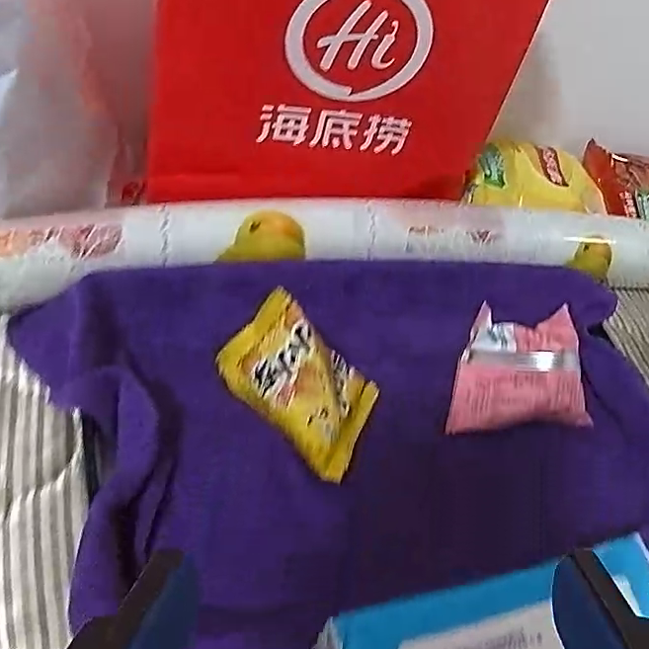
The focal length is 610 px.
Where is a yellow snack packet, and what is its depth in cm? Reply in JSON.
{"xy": [295, 387], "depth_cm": 28.7}
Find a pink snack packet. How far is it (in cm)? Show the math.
Pixel: (521, 379)
Edges: (457, 370), (580, 363)
Size in pixels = sqrt((580 - 457)^2 + (370 - 363)^2) = 123 px
Actual size ≈ 7.3 cm
Distance = focal length * actual size / size in pixels = 610 * 7.3 / 123 = 36.2 cm
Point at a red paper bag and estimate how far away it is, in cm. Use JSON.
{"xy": [347, 21], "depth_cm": 28.8}
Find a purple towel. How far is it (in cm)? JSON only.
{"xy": [386, 505], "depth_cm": 30.4}
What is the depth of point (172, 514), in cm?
26.8
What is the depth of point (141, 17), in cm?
34.5
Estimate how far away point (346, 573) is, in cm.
27.5
